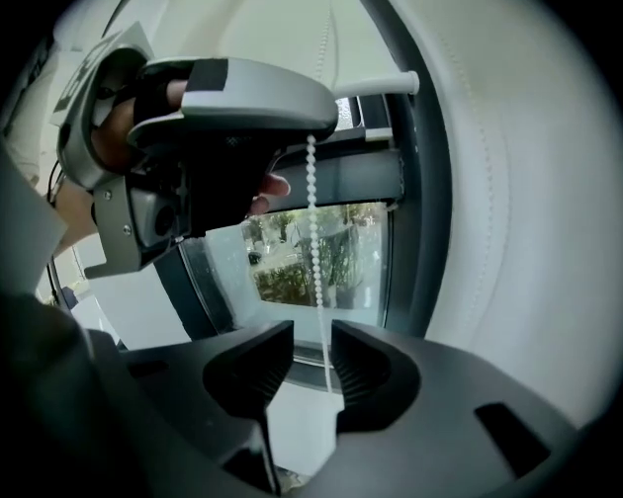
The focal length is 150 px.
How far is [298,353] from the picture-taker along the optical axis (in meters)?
0.525

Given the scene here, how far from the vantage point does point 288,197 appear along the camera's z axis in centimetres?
21.7

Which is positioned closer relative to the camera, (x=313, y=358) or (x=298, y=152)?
(x=298, y=152)

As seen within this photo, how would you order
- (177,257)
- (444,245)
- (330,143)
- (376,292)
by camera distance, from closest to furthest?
(444,245)
(330,143)
(376,292)
(177,257)

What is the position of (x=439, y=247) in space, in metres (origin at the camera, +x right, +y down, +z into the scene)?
(0.137, -0.001, 0.131)

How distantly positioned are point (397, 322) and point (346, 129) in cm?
31.3

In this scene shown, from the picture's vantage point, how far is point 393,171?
6.53 inches

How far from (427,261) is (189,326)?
82.9cm

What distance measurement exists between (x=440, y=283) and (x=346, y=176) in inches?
7.06

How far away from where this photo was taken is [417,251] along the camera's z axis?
0.483 feet

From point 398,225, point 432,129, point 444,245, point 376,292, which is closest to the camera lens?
point 432,129

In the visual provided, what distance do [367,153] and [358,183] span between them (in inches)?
1.63

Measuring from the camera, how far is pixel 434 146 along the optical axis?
10.1 cm

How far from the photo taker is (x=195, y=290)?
0.535 metres

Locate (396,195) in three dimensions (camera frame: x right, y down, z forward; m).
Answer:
(0.112, -0.071, 0.176)

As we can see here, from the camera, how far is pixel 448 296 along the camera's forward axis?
130mm

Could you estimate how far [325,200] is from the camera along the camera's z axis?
0.672ft

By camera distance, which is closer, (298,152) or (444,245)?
(444,245)

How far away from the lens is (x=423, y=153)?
0.353 ft

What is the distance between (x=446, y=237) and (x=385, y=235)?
0.541 ft

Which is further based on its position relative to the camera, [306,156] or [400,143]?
[306,156]

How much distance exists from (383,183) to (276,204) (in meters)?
0.159

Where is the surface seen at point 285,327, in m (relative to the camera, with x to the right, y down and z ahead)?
(-0.013, 0.039, 0.069)
